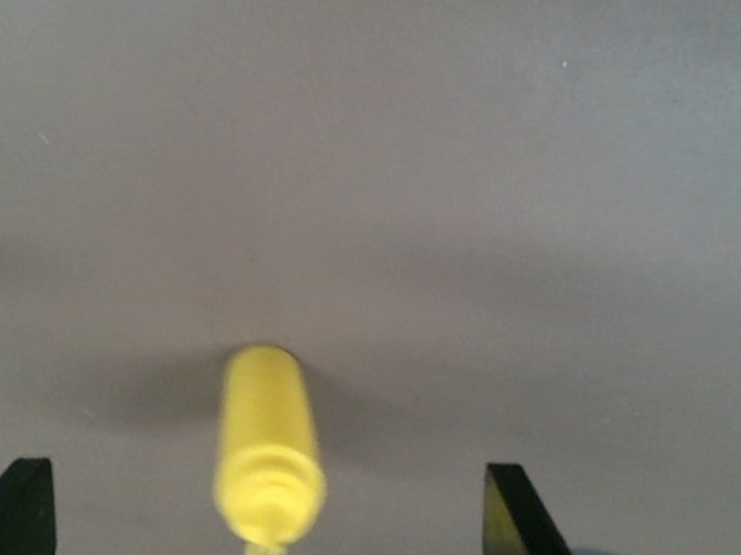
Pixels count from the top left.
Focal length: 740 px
Aligning the TCP with the yellow squeeze bottle requires a shift to the left.
